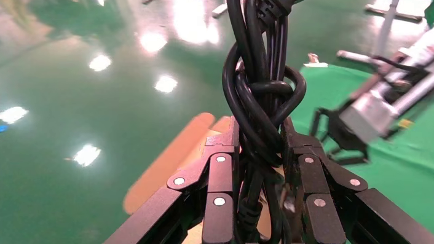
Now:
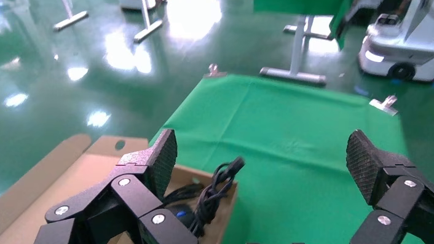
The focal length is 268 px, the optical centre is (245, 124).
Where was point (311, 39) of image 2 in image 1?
[394, 20]
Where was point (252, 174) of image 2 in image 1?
[359, 167]
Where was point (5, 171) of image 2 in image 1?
[111, 128]
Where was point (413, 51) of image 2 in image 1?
out of view
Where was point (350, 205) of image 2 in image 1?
out of view
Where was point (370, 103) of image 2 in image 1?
out of view
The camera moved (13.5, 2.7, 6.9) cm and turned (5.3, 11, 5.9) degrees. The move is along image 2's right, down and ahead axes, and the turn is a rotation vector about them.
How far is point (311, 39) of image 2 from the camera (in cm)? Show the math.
Match in image 1: (394, 20)
Lens distortion: small
With the camera's turn undone = (394, 20) rotated by (-5.3, -11, -5.9) degrees = (320, 44)
Parallax in x = 320 − 311 = 9 px, too small to triangulate
Depth ≈ 267.1 cm
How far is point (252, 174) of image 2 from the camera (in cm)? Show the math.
Match in image 1: (359, 167)
Lens distortion: small
With the camera's turn undone = (359, 167) rotated by (-5.3, -11, -5.9) degrees = (308, 180)
Parallax in x = 308 − 252 = 56 px
Pixels from centre = 308 − 245 = 63 px
Depth = (focal length × move right − pixels from centre × move ahead) ÷ parallax = (268 × 13.5 − 63 × 6.9) ÷ 56 = (3618 − 434.7) ÷ 56 = 3183.3 ÷ 56 = 56.8 cm
